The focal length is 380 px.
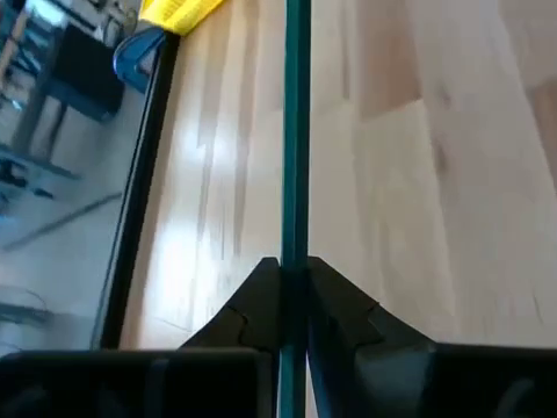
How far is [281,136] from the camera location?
280 millimetres

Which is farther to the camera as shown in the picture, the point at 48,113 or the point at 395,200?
the point at 48,113

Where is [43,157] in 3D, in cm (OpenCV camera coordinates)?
(-198.9, -43.7, 306.1)

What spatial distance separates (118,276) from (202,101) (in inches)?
7.48

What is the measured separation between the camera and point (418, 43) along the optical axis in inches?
8.98

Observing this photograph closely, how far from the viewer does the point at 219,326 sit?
6.5 cm

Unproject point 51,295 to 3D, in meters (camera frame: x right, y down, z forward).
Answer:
(-1.665, 0.634, 2.648)

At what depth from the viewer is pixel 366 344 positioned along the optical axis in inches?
2.37

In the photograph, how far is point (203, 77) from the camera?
1.308 feet

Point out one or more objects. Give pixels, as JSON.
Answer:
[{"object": "thin green pencil", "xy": [294, 116]}]

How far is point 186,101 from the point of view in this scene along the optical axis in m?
0.40

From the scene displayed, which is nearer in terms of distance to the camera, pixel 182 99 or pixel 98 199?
pixel 182 99

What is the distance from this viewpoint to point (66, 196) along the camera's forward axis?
3.21 meters

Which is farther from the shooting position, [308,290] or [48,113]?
[48,113]

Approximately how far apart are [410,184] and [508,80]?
66mm

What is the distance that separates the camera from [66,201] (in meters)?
3.16

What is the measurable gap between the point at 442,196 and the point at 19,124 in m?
3.54

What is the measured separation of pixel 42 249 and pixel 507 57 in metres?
3.66
